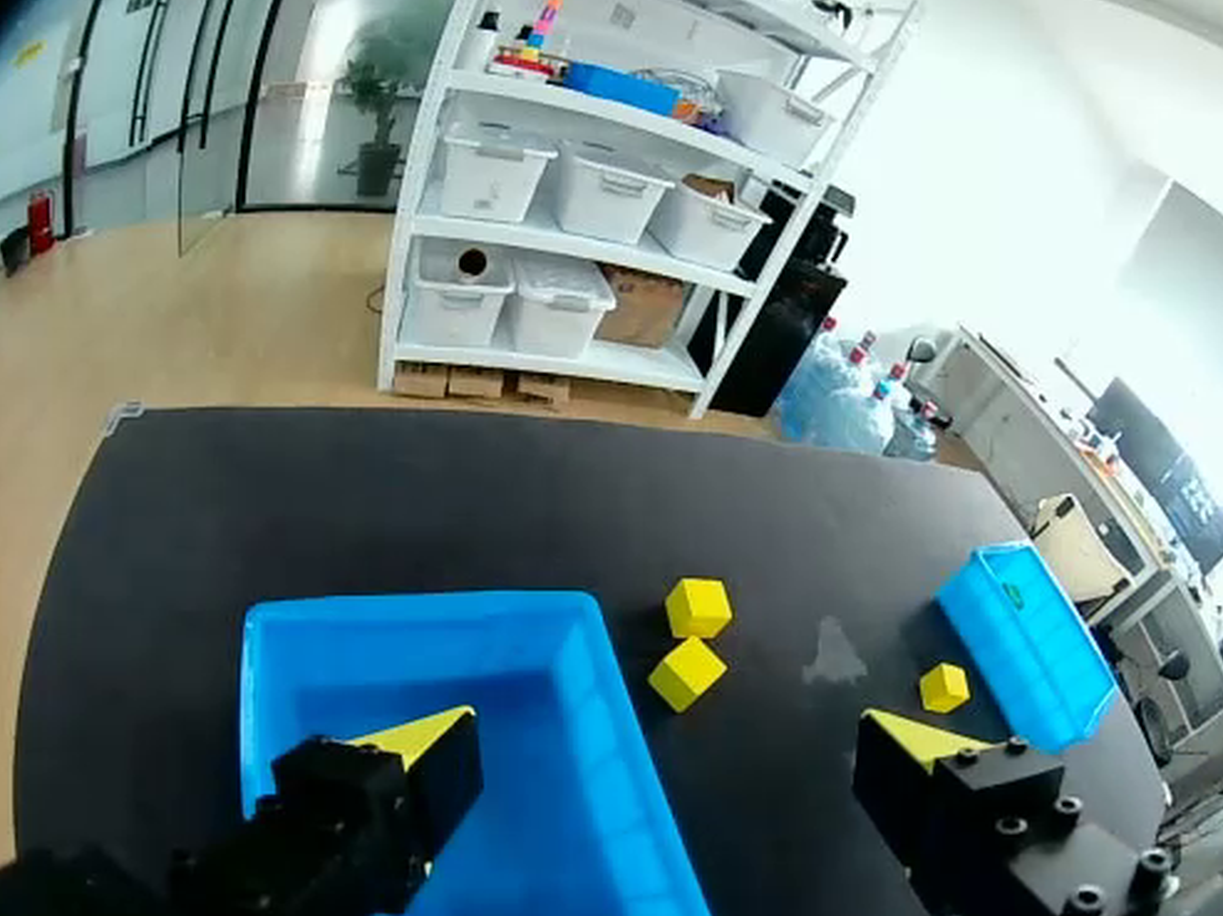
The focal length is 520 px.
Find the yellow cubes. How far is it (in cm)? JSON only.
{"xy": [683, 671], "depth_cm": 29.7}
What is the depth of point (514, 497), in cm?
36.9
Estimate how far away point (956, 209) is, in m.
2.093
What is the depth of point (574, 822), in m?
0.237
